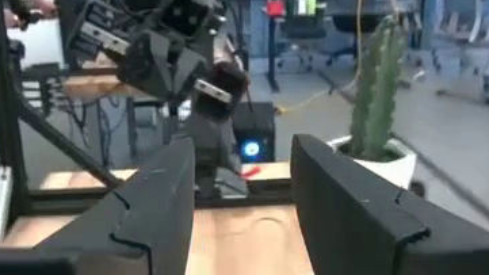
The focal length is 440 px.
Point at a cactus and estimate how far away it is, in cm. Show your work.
Position in the image: (382, 53)
Endpoints: (358, 85), (396, 90)
Span in pixels = sqrt((396 - 358)**2 + (90 - 85)**2) = 38 px
True span ~ 5.9 cm
Distance from the camera = focal length * true span / span in pixels = 440 * 5.9 / 38 = 68.3 cm
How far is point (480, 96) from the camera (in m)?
3.955
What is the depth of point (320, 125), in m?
3.493
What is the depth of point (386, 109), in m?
0.718
